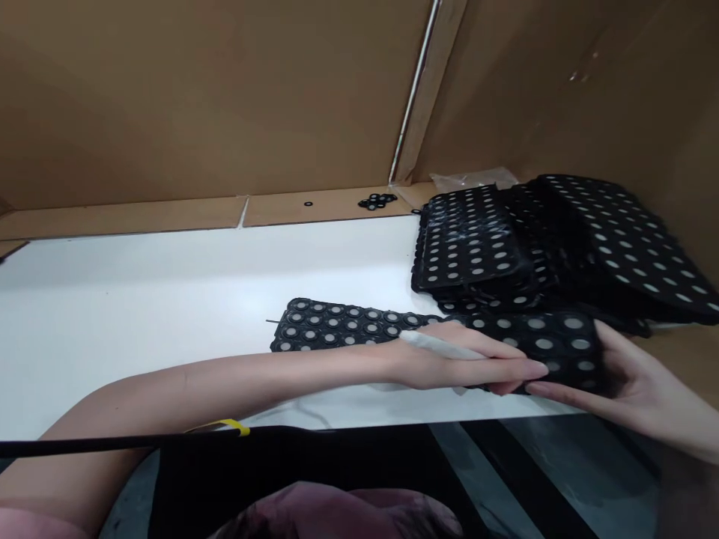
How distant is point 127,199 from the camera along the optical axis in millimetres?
418

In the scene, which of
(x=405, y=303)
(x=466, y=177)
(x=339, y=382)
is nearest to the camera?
(x=339, y=382)

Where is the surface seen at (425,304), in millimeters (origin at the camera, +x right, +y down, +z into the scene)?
(79, 59, 321)

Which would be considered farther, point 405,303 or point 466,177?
point 466,177

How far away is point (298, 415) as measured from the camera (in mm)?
202

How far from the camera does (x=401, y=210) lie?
19.75 inches

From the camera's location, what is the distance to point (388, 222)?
453 millimetres

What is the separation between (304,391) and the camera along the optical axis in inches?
7.13

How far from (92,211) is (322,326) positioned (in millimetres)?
589

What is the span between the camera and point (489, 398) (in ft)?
0.792

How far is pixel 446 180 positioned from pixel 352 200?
0.229 metres

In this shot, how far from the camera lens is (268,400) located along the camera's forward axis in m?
0.173

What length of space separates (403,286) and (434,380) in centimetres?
17.0

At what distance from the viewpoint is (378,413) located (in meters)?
0.215

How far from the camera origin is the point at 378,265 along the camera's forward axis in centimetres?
36.9

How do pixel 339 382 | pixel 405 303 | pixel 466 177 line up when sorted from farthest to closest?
pixel 466 177 > pixel 405 303 > pixel 339 382

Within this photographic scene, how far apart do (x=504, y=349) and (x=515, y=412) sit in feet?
0.277

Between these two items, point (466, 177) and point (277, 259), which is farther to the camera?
point (466, 177)

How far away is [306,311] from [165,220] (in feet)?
1.350

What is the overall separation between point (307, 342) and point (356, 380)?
90 mm

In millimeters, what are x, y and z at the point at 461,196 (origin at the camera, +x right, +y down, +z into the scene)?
(171, -169, 455)

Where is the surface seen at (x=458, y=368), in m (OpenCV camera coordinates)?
(0.070, 0.096, 0.193)
